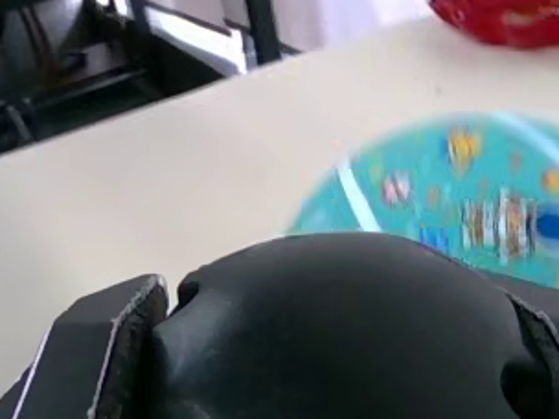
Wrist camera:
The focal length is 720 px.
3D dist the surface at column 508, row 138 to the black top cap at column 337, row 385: 198 mm
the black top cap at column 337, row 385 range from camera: 67 mm
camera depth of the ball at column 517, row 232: 219 mm
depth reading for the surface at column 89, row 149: 723 mm
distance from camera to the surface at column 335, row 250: 83 mm
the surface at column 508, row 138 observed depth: 247 mm
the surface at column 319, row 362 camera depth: 68 mm
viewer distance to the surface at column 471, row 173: 236 mm
